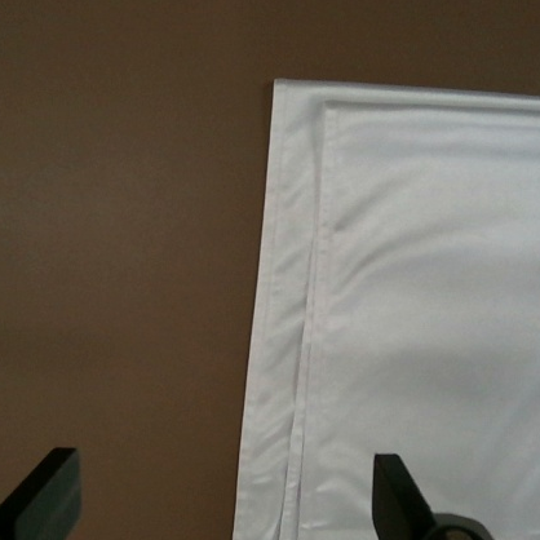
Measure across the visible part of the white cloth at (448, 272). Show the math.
True size ~ 34.5 cm
Endpoints: (448, 93), (448, 509)
Size in the image = 509 - 93 = 416 px
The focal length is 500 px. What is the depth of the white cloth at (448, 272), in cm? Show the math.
Distance from the camera = focal length * true size / size in the image = 500 * 34.5 / 416 = 41.5 cm
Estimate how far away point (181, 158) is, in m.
0.40
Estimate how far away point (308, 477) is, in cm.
42.5
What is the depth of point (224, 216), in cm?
40.8
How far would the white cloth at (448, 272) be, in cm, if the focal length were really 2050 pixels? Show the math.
Distance from the camera = focal length * true size / size in the image = 2050 * 34.5 / 416 = 170.0 cm
